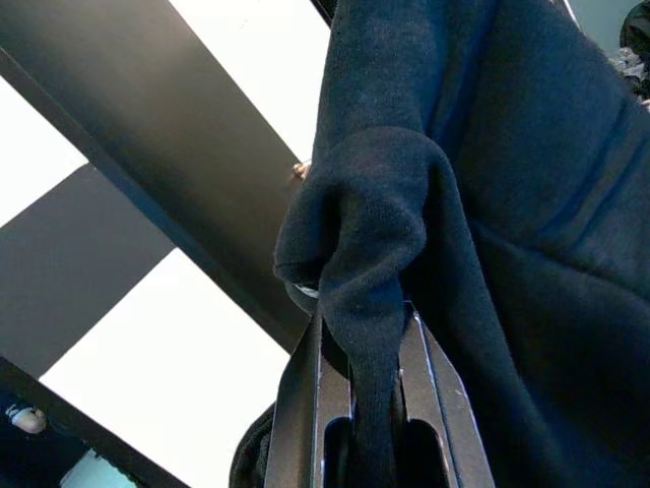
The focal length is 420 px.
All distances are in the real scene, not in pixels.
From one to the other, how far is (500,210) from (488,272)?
0.050ft

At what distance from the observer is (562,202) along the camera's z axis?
9.8 cm

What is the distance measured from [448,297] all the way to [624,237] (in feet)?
0.157

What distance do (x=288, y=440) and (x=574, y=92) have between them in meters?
0.099

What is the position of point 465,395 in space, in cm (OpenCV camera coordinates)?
(2.3, 2.5, 6.9)

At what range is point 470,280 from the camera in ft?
0.283

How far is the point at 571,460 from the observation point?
0.288 feet

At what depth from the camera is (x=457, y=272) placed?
0.284 feet

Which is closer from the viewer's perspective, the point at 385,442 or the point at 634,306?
the point at 385,442

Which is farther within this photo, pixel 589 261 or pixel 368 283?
pixel 589 261

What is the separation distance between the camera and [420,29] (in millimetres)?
95

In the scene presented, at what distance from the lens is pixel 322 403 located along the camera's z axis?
67mm

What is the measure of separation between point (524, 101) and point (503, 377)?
0.064 metres

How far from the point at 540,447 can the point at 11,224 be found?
838 millimetres

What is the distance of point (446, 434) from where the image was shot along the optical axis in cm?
6.2

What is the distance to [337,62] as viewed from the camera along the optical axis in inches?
3.72

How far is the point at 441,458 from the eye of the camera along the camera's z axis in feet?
0.199

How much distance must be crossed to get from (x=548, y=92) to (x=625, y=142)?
0.084 feet

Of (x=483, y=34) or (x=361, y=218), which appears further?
(x=483, y=34)

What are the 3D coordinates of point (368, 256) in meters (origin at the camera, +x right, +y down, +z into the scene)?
(0.007, 0.002, 0.072)

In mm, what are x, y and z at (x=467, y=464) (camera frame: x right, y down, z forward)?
(21, 33, 61)
